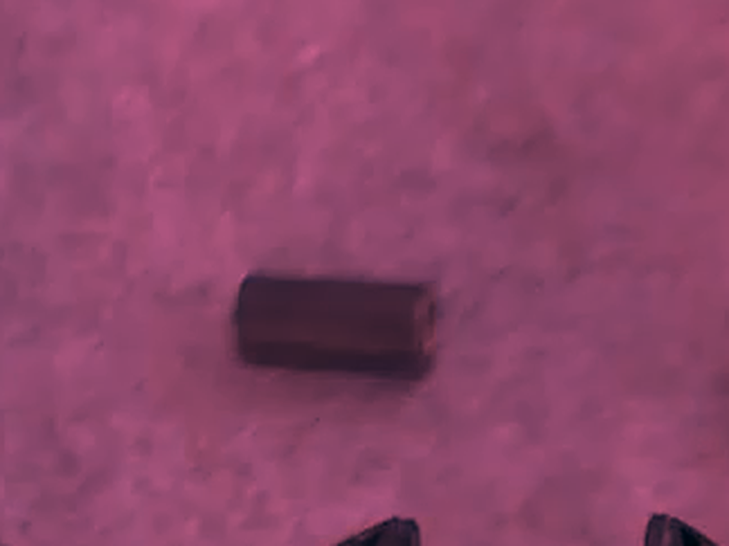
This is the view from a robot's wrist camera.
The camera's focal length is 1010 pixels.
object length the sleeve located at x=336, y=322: 3.5 cm.
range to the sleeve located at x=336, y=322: 17.5 cm.
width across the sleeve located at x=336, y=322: 1.7 cm.
